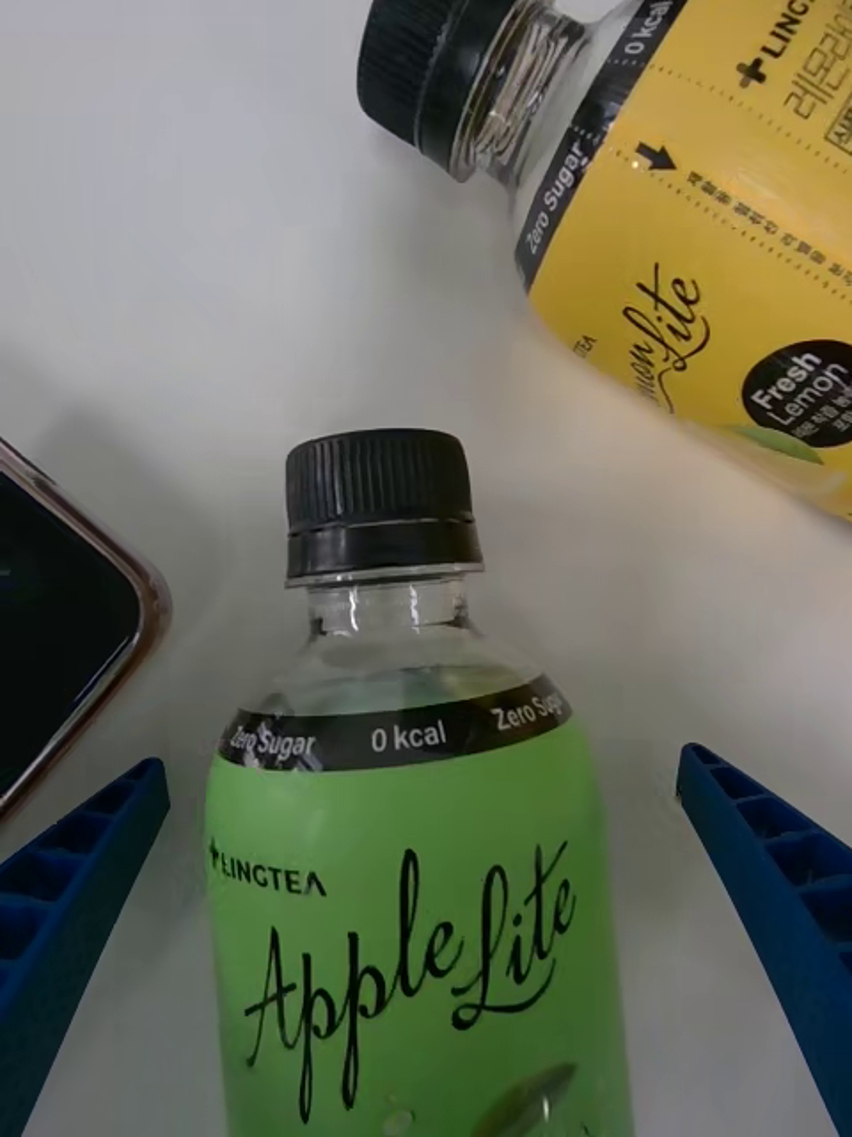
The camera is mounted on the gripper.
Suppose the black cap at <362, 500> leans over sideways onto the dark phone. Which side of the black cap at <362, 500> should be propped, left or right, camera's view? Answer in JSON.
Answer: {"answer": "left"}
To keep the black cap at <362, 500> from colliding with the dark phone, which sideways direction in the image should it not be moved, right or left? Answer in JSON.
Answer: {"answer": "left"}
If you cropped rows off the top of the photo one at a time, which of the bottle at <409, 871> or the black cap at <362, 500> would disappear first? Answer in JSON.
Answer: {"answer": "the black cap"}
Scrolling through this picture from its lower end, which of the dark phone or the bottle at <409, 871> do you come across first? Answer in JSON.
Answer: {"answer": "the bottle"}
